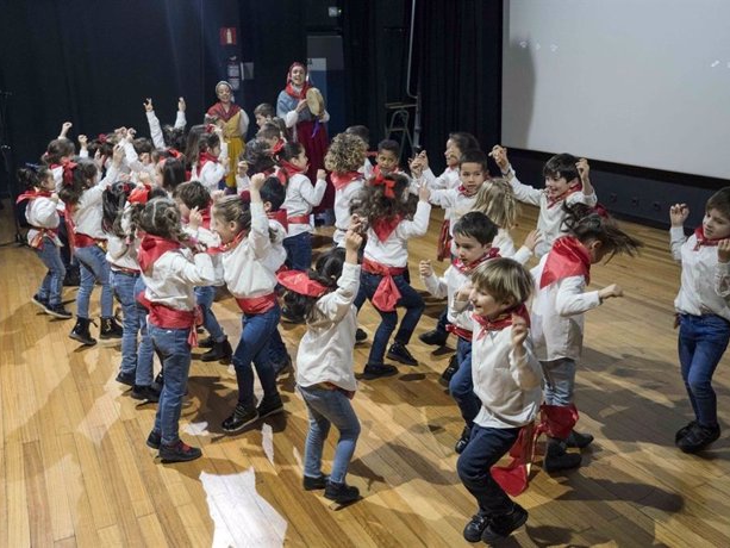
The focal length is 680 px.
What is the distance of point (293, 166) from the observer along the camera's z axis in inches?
177

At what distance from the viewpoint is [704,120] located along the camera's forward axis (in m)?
6.13

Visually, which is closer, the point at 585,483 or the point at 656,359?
the point at 585,483

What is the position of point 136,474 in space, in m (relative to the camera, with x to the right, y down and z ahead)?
(-1.00, 0.88, 3.03)

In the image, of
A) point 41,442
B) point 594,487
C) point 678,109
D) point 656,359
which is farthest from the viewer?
point 678,109

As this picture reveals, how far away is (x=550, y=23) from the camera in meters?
7.56

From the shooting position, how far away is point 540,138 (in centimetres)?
806

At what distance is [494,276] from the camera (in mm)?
2159

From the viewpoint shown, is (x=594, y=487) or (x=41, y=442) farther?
(x=41, y=442)

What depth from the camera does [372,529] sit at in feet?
8.57

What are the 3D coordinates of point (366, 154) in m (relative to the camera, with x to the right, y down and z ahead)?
(0.01, -0.75, 4.29)

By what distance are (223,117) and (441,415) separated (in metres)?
4.62

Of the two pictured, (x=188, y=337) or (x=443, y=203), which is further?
(x=443, y=203)

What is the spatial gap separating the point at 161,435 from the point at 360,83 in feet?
23.3

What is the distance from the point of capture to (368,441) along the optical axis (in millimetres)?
3241

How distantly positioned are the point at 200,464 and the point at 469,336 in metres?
1.34

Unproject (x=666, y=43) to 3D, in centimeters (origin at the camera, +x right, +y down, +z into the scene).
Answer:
(281, -215, 633)

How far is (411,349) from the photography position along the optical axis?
4.22 metres

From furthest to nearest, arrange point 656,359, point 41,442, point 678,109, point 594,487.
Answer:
point 678,109
point 656,359
point 41,442
point 594,487

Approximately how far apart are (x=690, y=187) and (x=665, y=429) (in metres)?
3.93

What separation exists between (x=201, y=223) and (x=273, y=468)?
1.27 metres

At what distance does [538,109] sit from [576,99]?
0.66m

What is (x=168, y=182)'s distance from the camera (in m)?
4.33
